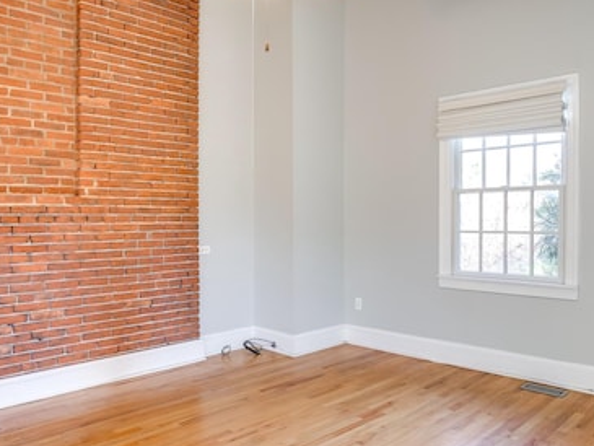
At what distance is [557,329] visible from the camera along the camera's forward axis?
364cm

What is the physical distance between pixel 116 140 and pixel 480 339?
3.16 metres

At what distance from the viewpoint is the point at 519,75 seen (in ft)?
12.3

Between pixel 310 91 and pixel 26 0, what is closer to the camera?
pixel 26 0

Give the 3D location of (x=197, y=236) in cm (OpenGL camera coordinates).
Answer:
(-82, -11, -454)

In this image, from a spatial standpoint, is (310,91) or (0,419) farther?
(310,91)

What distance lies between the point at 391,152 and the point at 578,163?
1600 millimetres

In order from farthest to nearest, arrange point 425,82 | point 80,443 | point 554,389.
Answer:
1. point 425,82
2. point 554,389
3. point 80,443

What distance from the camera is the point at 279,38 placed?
15.1ft

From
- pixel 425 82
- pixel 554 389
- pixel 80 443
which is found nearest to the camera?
pixel 80 443

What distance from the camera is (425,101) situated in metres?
4.36

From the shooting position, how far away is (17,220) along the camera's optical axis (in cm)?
356

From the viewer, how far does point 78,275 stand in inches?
152

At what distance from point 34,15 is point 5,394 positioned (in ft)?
8.10

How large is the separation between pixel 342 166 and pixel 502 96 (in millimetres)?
1627

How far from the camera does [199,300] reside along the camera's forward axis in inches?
179

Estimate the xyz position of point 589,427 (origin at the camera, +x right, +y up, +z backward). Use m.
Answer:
(1.71, -1.19, -2.99)

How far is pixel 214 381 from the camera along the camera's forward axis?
3.98 meters

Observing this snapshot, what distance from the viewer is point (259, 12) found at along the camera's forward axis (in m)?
4.74

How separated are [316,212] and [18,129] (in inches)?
93.1

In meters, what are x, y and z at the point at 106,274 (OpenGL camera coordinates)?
(-1.37, -0.37, -3.99)

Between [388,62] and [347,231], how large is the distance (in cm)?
158

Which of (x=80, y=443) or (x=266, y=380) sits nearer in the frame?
(x=80, y=443)
